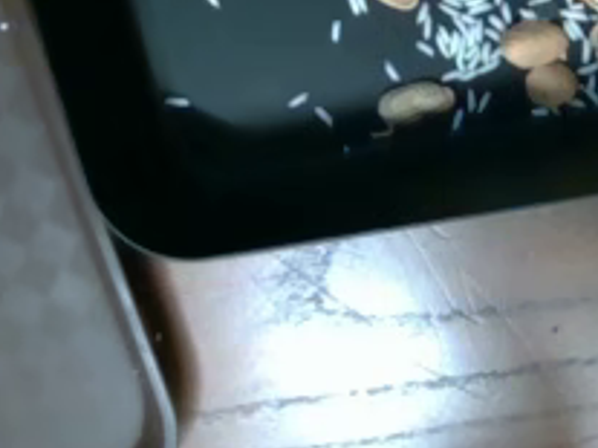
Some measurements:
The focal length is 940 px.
Q1. What's the length of the vector from the surface at 593,27 to the surface at 255,82?
1: 0.179 metres 2: 0.094 metres
A1. 2: 0.094 metres

Q2. What depth would a depth sensor at the camera report for the surface at 96,59?
1: 0.258 metres 2: 0.132 metres
A2. 1: 0.258 metres

Q3. How far into the scene is the surface at 301,252, counting from the camera?
1: 0.287 metres 2: 0.151 metres 3: 0.080 metres 4: 0.042 metres
A3. 1: 0.287 metres

